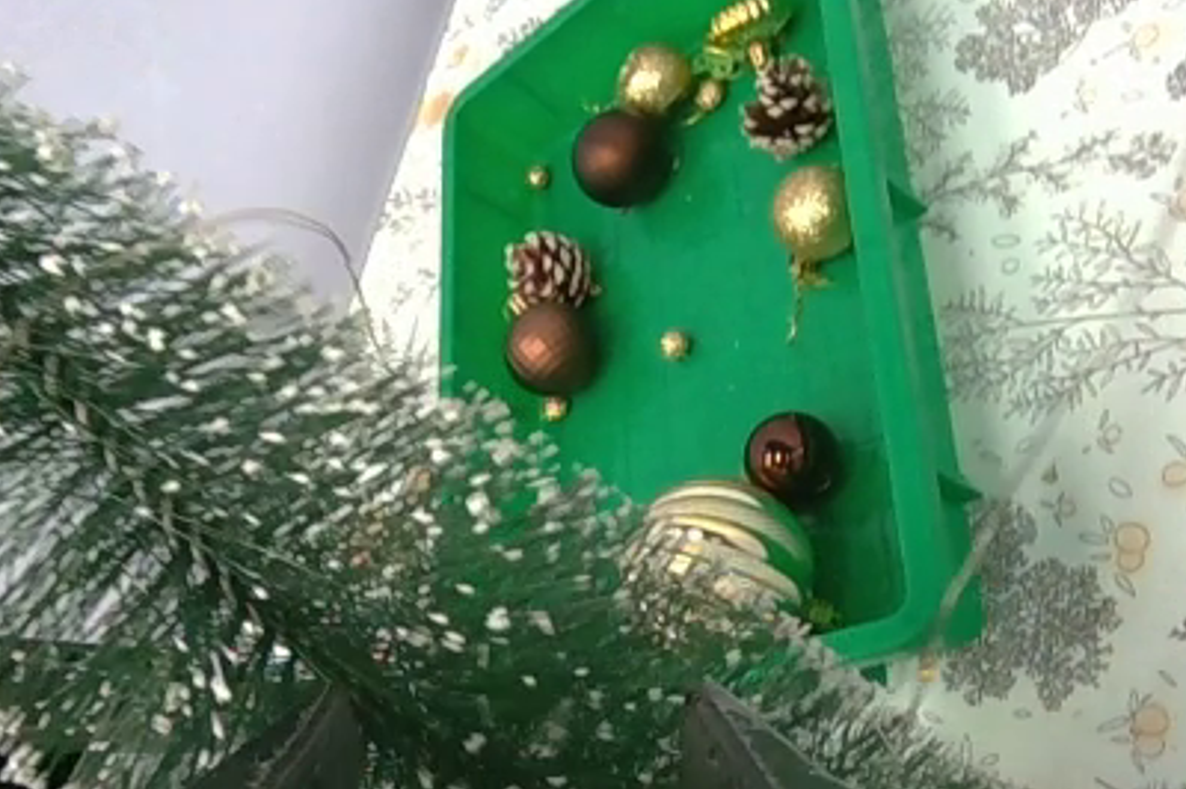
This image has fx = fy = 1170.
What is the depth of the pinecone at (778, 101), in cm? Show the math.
Physical size ≈ 3.8 cm
Edge pixels: (760, 73), (809, 147)
Size in the image = √((809 - 760)² + (147 - 73)²) = 89 px
Depth = focal length · physical size / size in the image = 1170 · 3.8 / 89 = 50.0 cm
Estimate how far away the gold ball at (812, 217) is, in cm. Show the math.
Physical size ≈ 3.7 cm
Edge pixels: (812, 167), (812, 262)
Size in the image = 262 - 167 = 95 px
Depth = focal length · physical size / size in the image = 1170 · 3.7 / 95 = 45.6 cm
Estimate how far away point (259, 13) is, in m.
0.802
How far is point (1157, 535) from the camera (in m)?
0.372
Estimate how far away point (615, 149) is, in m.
0.561
